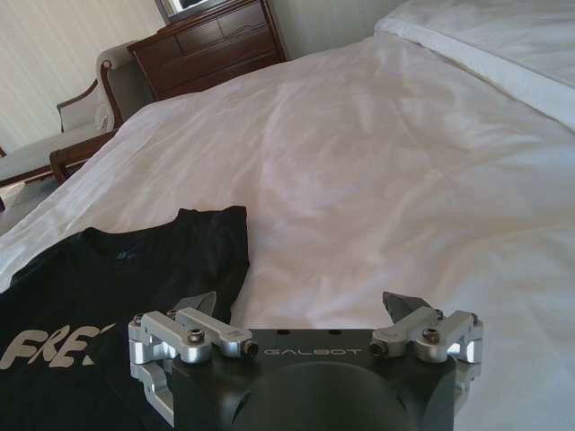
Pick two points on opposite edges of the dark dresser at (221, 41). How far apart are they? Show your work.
Actual size ≈ 111.4 cm
Edges: (143, 71), (273, 23)
Size in the image = √((273 − 143)² + (71 − 23)²) = 139 px
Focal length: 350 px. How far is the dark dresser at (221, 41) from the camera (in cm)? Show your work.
Distance from the camera = focal length × actual size ÷ size in the image = 350 × 111.4 ÷ 139 = 280.5 cm
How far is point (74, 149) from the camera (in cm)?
165.8
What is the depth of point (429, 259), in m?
0.32
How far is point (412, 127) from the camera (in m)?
0.55
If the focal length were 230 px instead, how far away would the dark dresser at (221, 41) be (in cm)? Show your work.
Distance from the camera = focal length × actual size ÷ size in the image = 230 × 111.4 ÷ 139 = 184.3 cm
